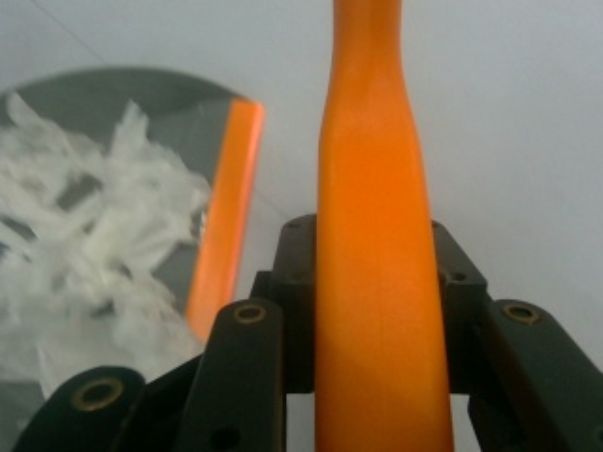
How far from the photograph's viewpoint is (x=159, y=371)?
6.63 inches

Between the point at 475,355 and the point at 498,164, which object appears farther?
the point at 498,164

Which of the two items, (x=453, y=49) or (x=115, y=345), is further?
(x=453, y=49)

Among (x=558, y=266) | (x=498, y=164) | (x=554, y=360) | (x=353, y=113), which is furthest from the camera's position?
(x=498, y=164)

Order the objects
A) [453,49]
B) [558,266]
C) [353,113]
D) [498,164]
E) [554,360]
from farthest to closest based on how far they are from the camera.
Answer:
1. [453,49]
2. [498,164]
3. [558,266]
4. [353,113]
5. [554,360]

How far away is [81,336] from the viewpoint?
0.181 m

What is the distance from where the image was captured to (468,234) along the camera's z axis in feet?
0.570

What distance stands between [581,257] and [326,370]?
0.142 metres

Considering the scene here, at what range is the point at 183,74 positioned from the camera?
232mm

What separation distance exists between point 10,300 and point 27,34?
7.44 inches

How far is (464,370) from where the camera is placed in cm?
7.7

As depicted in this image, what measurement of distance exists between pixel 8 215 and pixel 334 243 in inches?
8.24

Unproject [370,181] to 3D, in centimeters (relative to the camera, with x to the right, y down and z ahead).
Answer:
(1.4, -0.9, 8.3)

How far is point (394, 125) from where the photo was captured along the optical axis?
0.088 m

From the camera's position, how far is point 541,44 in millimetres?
212

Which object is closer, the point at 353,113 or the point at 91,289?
the point at 353,113

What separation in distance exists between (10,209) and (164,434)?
20.7 centimetres

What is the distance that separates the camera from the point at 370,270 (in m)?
0.076

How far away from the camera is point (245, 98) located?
8.96 inches

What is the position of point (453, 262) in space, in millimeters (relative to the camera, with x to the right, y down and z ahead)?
(32, 8, 84)

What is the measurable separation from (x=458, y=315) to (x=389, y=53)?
0.061m

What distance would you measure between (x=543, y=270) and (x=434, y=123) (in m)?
0.086

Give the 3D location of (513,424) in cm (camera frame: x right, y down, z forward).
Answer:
(3.2, 3.0, 6.0)
